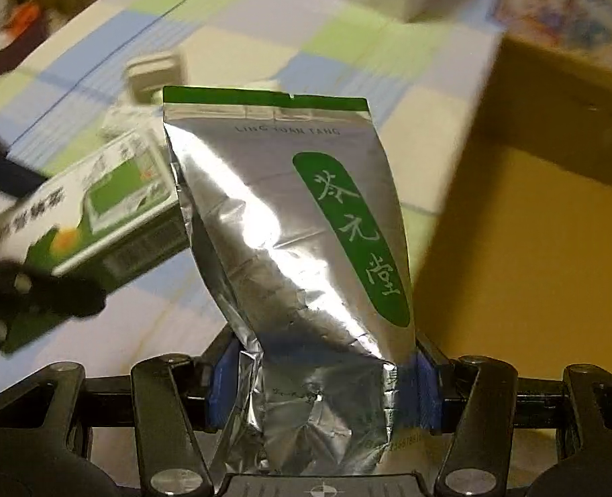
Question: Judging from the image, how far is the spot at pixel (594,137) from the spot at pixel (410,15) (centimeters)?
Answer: 30.0 centimeters

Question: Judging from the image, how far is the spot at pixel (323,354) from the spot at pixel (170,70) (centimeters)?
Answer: 39.6 centimeters

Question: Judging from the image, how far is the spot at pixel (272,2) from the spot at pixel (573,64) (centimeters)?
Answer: 42.3 centimeters

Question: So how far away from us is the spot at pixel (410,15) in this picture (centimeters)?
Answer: 59.5 centimeters

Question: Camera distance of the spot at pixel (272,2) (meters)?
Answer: 0.633 meters

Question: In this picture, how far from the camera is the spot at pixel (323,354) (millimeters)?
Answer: 109 millimeters

